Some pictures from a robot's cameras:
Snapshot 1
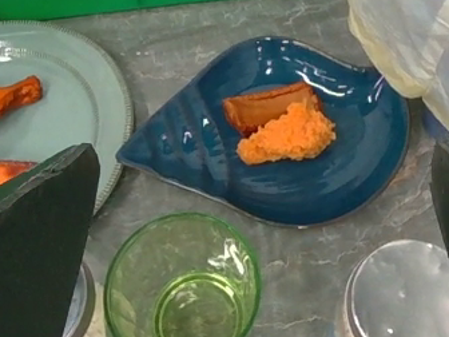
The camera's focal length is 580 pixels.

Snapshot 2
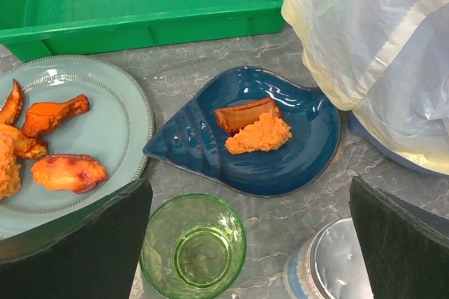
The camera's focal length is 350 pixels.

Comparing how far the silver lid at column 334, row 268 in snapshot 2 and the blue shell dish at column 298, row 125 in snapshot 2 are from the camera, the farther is the blue shell dish.
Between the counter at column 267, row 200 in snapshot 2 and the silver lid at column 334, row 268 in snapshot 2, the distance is 17.1 cm.
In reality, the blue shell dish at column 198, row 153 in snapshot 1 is 17.0 cm wide.
